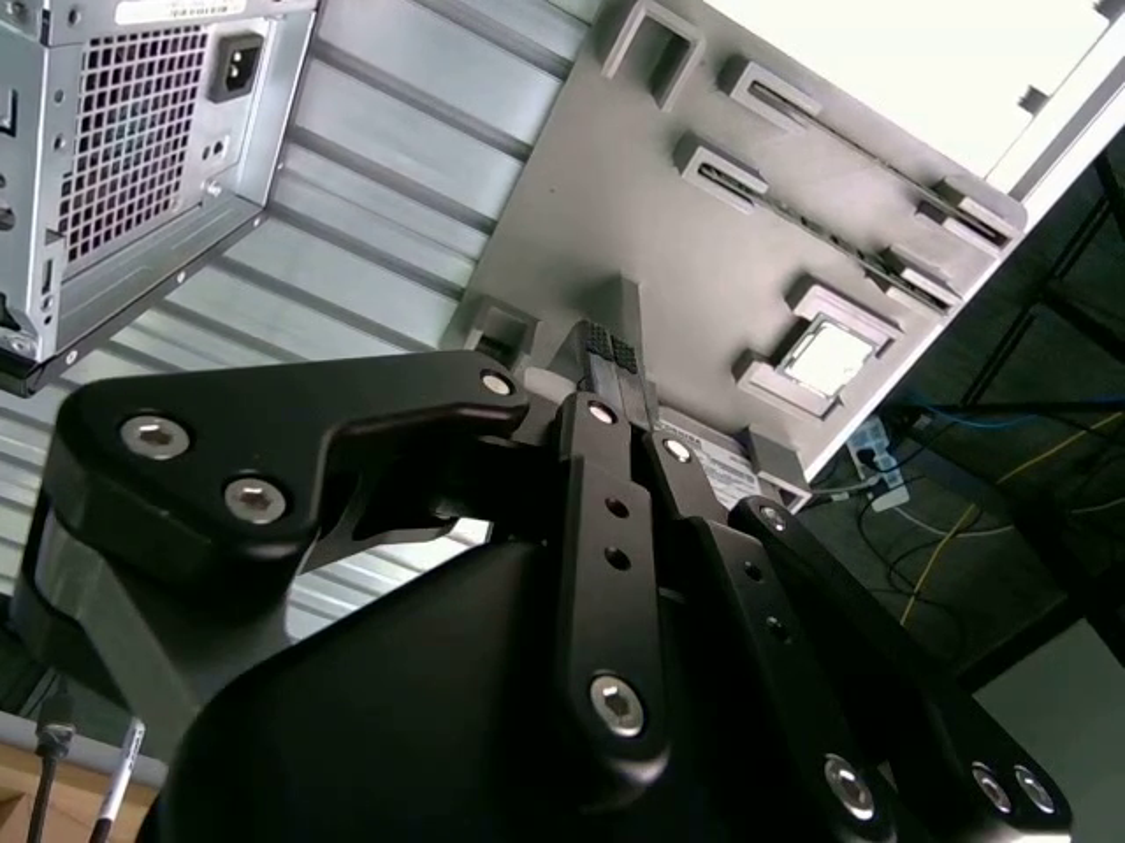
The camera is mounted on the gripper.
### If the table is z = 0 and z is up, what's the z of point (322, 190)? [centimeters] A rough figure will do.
Around 0 centimeters

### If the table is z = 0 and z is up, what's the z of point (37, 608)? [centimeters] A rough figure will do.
Around 28 centimeters

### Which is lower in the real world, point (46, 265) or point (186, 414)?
Point (46, 265)

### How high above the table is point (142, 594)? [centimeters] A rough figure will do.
Around 29 centimeters

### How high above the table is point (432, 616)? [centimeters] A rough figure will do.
Around 28 centimeters

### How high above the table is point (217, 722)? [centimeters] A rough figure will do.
Around 30 centimeters

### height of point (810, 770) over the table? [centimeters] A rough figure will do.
Around 29 centimeters

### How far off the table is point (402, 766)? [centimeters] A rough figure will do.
Around 30 centimeters

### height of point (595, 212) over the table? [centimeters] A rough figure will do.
Around 0 centimeters

